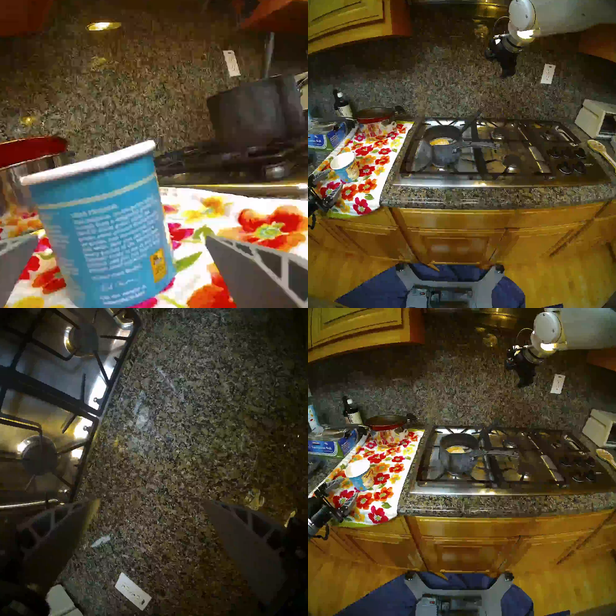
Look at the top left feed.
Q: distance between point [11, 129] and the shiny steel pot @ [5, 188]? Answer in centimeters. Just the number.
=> 32.4
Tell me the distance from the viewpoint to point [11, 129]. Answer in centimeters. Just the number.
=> 60.4
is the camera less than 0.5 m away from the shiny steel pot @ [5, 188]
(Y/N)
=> Y
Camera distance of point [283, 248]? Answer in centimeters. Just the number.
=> 14.9
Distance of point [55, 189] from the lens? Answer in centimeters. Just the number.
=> 12.3
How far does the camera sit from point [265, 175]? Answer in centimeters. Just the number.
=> 30.2
